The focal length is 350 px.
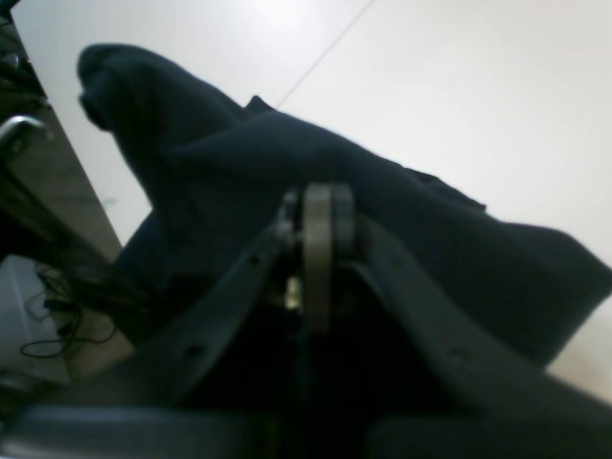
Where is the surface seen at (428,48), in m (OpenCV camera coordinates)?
(0.080, -0.118, 0.223)

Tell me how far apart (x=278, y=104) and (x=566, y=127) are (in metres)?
0.187

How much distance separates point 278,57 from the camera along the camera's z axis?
275mm

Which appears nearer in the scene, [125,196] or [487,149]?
[487,149]

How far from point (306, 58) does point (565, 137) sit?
180 mm

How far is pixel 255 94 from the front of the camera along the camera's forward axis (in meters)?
0.278

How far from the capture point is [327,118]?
24.5 cm

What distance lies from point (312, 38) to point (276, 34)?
0.035m

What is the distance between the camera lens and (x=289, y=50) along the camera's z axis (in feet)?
0.891

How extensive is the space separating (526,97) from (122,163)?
0.325m

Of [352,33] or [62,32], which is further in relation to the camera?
[62,32]

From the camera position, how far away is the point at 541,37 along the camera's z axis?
0.194 meters

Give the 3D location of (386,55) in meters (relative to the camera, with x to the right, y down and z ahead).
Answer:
(0.055, -0.118, 0.235)

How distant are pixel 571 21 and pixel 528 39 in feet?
0.075

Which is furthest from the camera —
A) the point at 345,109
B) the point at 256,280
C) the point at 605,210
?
the point at 345,109

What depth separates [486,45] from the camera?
207mm

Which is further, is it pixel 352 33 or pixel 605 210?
pixel 352 33

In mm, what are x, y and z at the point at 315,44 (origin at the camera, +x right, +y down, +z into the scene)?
(7, -139, 263)

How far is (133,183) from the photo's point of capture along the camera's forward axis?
0.318m

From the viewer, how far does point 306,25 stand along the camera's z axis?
0.270 metres

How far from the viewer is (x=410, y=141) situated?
0.216 m

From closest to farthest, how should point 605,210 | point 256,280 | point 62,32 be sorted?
point 256,280, point 605,210, point 62,32

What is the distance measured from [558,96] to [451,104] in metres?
0.056
